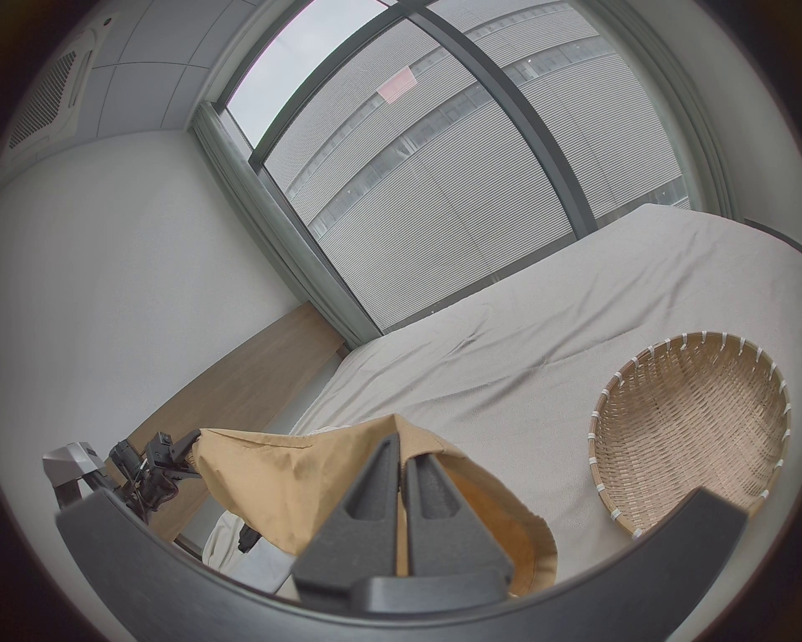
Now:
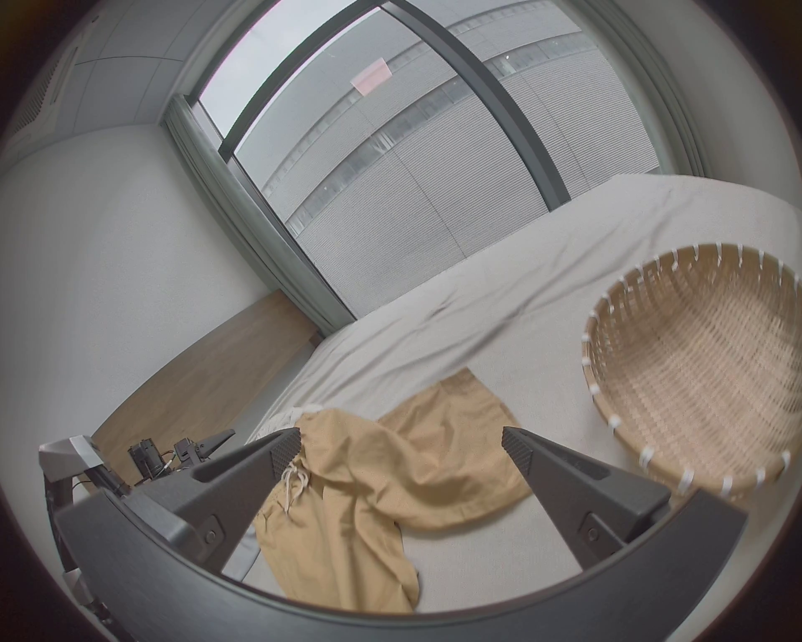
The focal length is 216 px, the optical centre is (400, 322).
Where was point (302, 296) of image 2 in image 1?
[330, 309]
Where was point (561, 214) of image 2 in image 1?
[588, 246]
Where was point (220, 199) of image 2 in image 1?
[250, 211]
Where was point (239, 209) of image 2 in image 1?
[270, 222]
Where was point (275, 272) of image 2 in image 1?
[305, 285]
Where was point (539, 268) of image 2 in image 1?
[566, 313]
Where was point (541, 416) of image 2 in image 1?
[553, 464]
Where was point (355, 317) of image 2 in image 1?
[380, 331]
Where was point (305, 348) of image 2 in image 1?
[332, 359]
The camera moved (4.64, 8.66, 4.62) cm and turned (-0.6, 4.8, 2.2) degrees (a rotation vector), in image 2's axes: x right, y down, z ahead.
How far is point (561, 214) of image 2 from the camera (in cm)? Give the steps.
Same point in image 1: (588, 246)
Lens distortion: too large to triangulate
Depth by eye ≈ 67.1 cm
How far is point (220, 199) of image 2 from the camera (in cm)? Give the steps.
Same point in image 1: (250, 211)
Lens distortion: too large to triangulate
Depth by eye ≈ 104.7 cm
